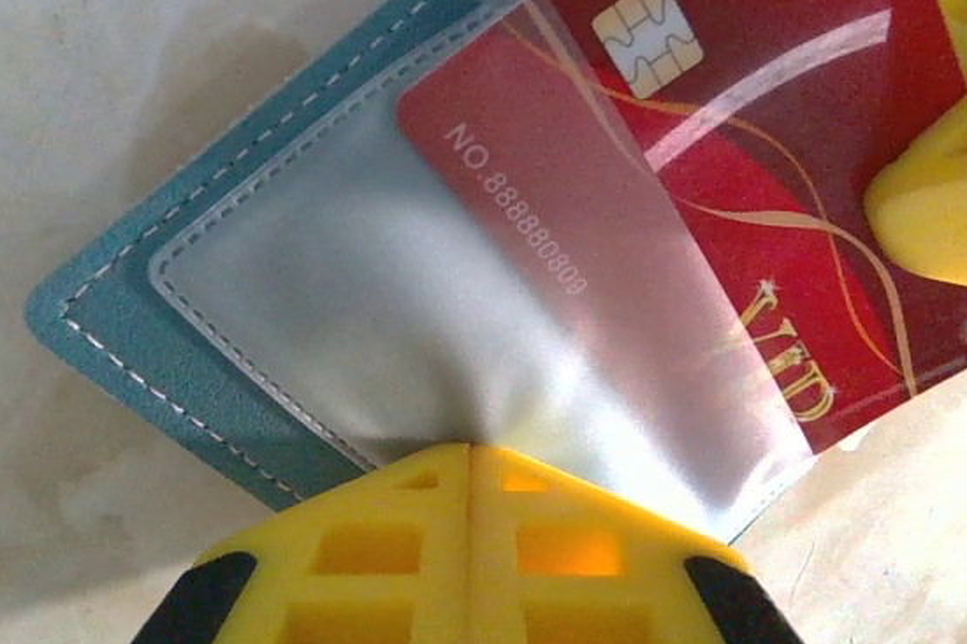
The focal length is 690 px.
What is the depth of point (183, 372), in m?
0.079
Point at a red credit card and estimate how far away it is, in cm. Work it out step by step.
Position in the image: (749, 41)
Edge pixels: (564, 321), (948, 41)
Apparent span = √((948 - 564)² + (321 - 41)²) = 475 px
Physical span ≈ 5.5 cm
Depth = focal length × physical span / apparent span = 690 × 5.5 / 475 = 8.0 cm
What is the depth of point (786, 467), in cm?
10.8
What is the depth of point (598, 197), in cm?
8.2
